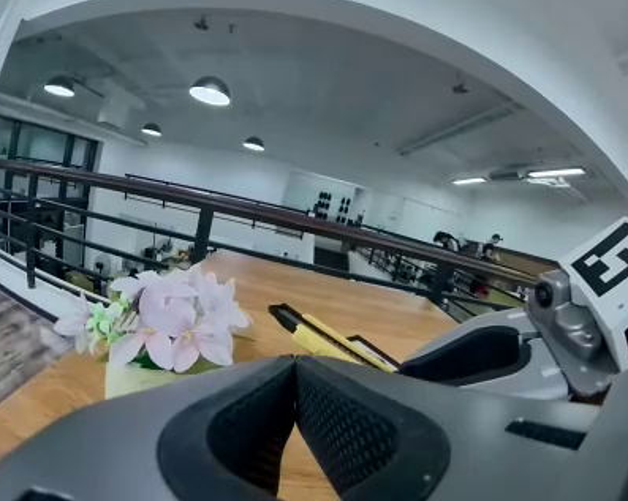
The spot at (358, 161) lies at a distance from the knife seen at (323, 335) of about 6.25 meters.
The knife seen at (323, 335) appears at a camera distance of 0.15 meters.
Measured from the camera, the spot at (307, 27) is 2.47 meters away.
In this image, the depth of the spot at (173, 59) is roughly 3.18 meters.
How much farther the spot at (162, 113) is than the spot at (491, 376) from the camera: 4.88 meters.
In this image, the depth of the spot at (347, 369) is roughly 0.09 meters.
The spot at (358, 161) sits 5.84 meters from the camera.
